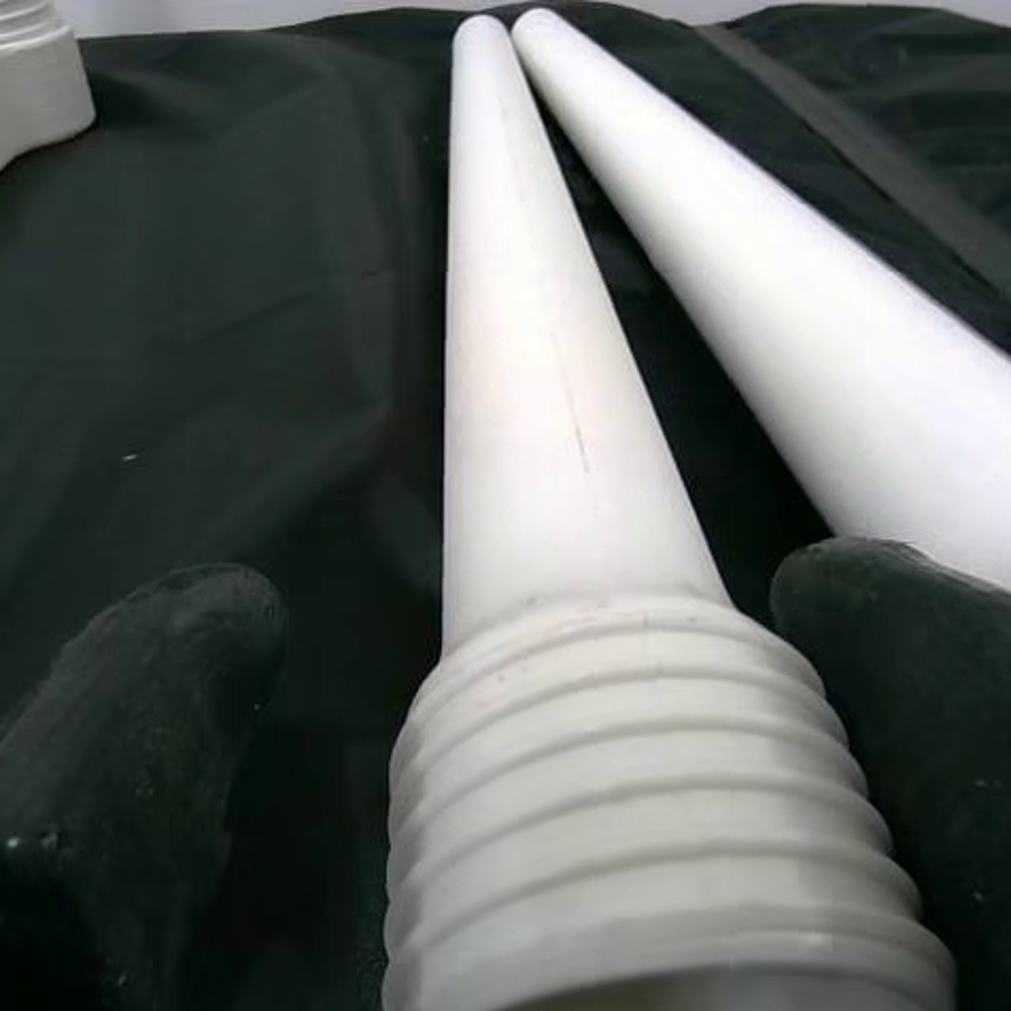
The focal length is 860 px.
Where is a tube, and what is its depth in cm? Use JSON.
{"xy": [918, 436], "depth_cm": 13.1}
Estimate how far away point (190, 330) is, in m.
0.230
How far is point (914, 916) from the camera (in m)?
0.064
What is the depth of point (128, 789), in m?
0.062
